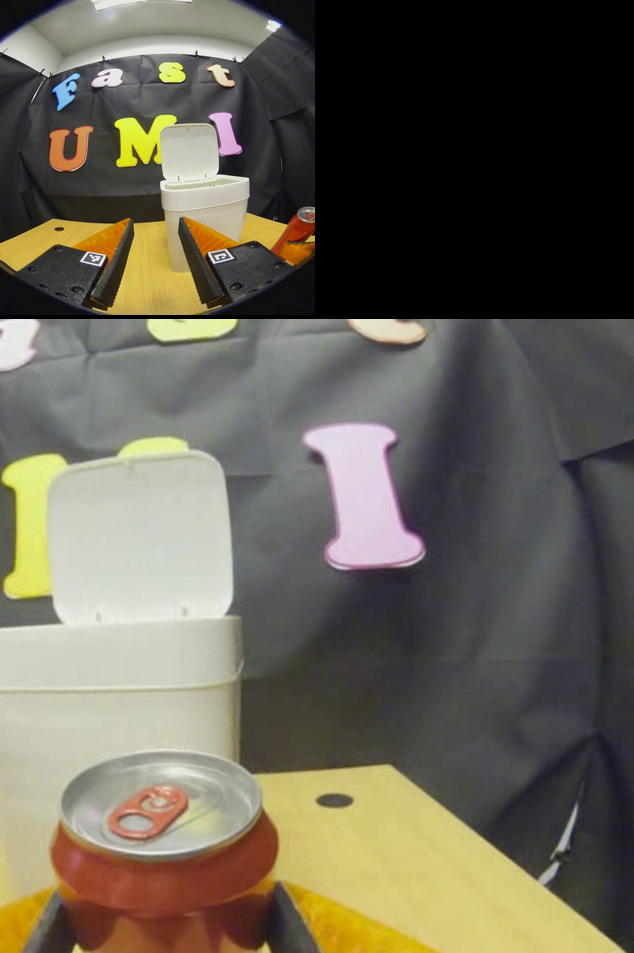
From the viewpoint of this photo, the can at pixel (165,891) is 8.5 centimetres away.
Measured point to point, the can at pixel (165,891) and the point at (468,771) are 79.9 centimetres apart.
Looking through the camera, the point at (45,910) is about 9.2 centimetres away.
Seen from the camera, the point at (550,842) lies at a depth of 80.7 centimetres.
